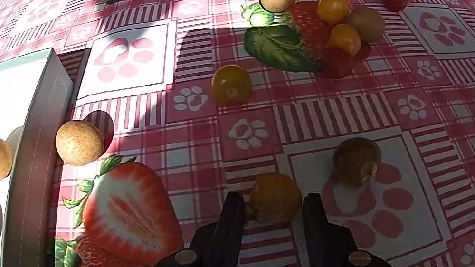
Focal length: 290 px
(1) If you cropped rows off the top of the photo one at a time, which of the brown fruit @ column 356, row 157 or the cherry tomato @ column 232, row 84 would disappear first?
a) the brown fruit
b) the cherry tomato
Solution: b
(2) Poking the brown fruit @ column 356, row 157 so it drifts toward the cherry tomato @ column 232, row 84: right or left side, as the camera sees it?
a) left
b) right
Solution: b
